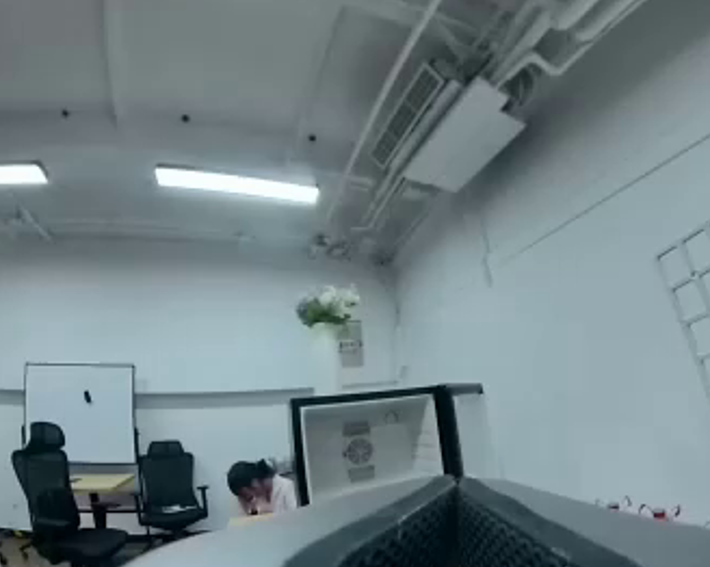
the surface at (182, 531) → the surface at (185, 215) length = 2.9 m
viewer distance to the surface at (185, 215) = 3.4 m
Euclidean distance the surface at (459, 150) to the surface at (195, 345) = 3.1 m
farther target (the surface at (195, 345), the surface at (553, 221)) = the surface at (195, 345)
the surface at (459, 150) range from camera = 2.2 m
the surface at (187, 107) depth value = 2.5 m
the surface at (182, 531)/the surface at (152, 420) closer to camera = the surface at (182, 531)
